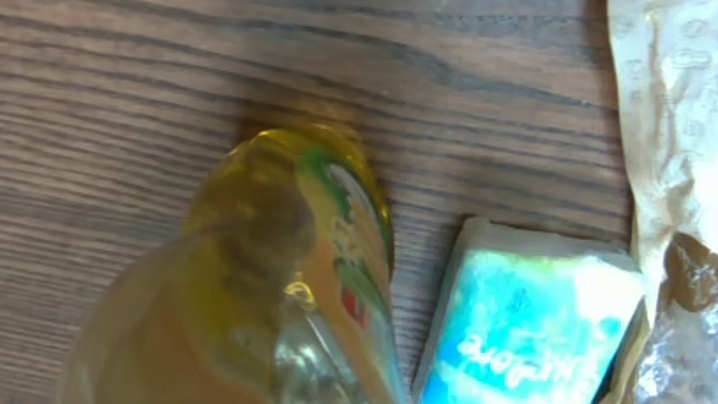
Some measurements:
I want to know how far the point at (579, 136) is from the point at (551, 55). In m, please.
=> It comes to 0.026 m.
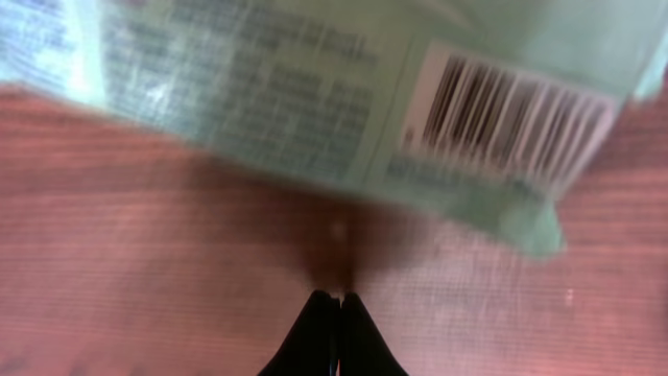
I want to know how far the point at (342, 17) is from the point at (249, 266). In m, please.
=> It comes to 0.072 m.
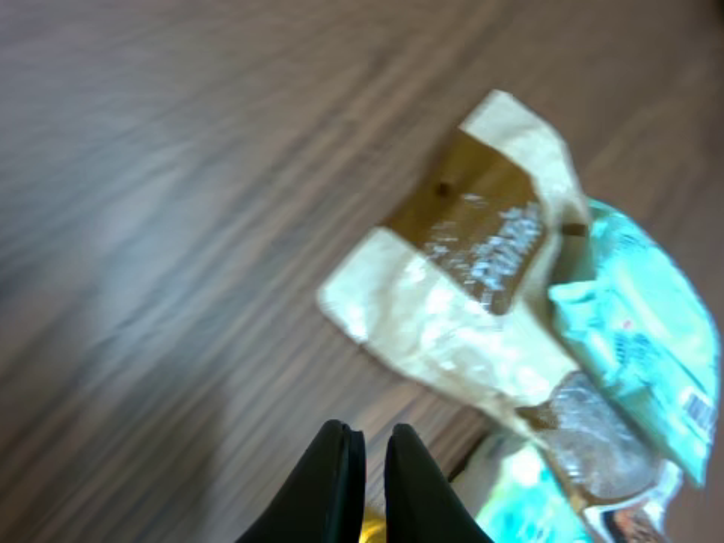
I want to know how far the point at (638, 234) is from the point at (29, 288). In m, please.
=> It comes to 0.249 m.
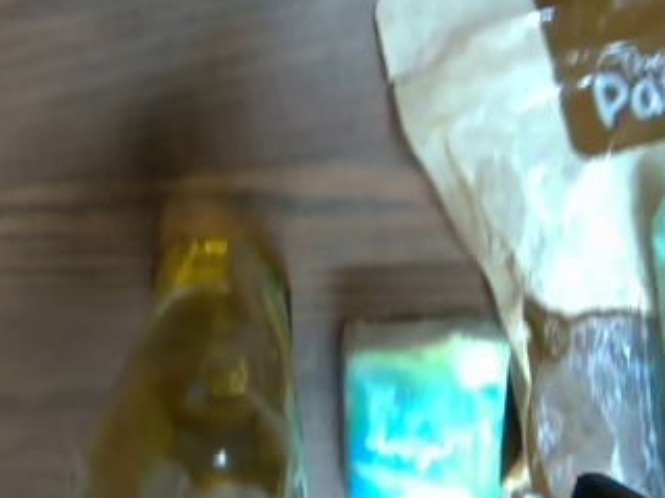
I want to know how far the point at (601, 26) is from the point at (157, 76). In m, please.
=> It comes to 0.130 m.
